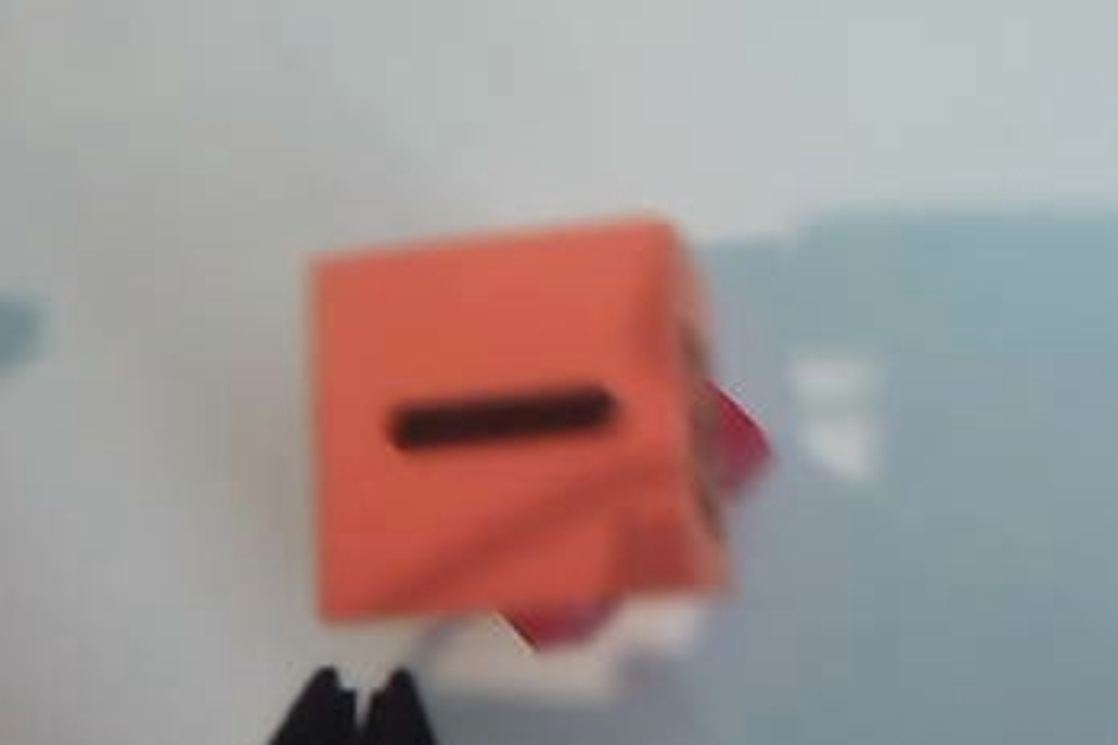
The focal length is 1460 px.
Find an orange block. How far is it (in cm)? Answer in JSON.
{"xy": [509, 415], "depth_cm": 18.5}
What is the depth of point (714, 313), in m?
0.28
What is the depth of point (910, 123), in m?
0.28
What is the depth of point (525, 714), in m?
0.27
